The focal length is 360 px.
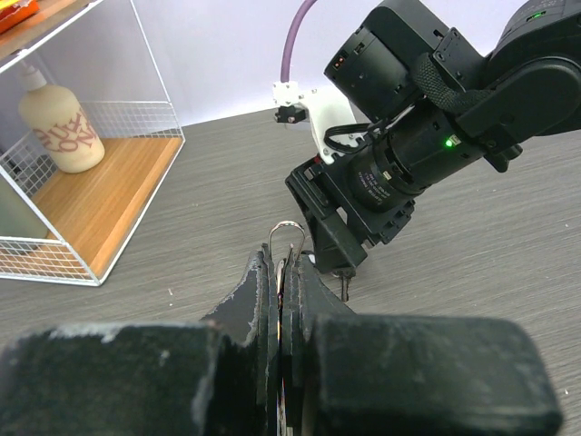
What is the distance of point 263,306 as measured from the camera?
3.47 inches

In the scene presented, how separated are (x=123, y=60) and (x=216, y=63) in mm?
152

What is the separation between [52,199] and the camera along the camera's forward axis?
0.527m

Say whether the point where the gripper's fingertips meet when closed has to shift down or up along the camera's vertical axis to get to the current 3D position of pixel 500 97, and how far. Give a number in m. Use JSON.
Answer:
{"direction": "up", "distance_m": 0.081}

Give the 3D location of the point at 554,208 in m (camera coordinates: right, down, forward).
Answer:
(0.333, -0.015, 0.446)

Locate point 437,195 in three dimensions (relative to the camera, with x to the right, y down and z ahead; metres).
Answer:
(0.197, -0.033, 0.480)

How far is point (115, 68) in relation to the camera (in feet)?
1.920

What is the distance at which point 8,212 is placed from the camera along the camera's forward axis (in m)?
0.420

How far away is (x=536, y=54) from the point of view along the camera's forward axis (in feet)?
0.558

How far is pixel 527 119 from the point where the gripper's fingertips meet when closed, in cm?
14.6

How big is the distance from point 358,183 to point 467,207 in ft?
0.802

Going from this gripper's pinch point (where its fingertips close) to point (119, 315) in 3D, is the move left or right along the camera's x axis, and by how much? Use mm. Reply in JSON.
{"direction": "left", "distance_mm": 189}

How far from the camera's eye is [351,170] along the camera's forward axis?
11.61 inches

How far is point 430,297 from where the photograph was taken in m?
0.377

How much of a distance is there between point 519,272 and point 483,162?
0.644 ft

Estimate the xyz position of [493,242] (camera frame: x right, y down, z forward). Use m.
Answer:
(0.238, 0.027, 0.418)

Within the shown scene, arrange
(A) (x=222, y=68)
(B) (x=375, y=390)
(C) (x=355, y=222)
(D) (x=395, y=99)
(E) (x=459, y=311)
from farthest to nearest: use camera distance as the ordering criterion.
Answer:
(A) (x=222, y=68) > (E) (x=459, y=311) > (C) (x=355, y=222) > (D) (x=395, y=99) > (B) (x=375, y=390)

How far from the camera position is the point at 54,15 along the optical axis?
14.27 inches

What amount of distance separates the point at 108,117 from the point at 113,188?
166 mm

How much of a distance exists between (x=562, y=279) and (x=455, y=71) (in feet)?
0.981

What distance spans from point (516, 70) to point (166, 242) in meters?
0.414

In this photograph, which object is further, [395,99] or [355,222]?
[355,222]

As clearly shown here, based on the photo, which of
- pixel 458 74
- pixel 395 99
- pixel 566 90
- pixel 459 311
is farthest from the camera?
pixel 459 311

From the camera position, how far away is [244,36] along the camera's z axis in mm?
603

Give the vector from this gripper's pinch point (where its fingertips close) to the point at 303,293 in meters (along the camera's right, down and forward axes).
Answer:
(0.007, 0.002, -0.053)

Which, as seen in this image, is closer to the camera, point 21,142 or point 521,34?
point 521,34

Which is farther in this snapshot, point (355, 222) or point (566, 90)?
point (355, 222)
